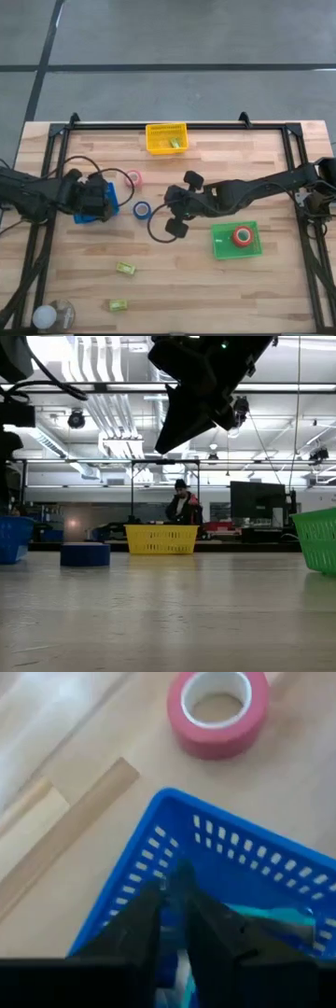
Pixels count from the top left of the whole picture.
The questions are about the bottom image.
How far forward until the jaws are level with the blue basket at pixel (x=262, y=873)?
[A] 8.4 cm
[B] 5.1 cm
A
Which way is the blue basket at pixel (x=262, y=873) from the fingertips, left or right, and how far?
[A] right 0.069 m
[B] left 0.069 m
A
